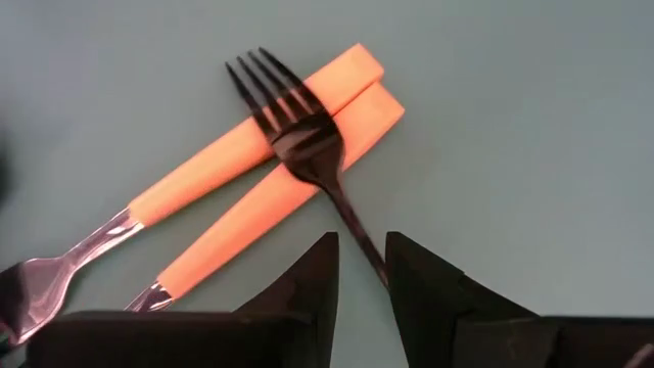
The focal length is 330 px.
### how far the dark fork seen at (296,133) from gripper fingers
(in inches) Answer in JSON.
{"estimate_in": 1.9}

